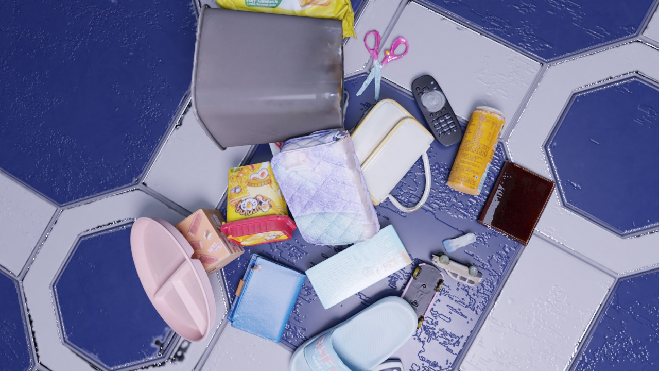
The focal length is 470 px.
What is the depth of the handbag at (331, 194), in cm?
77.7
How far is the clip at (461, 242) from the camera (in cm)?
82.1
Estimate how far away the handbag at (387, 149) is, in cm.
82.1
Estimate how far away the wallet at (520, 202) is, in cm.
81.7
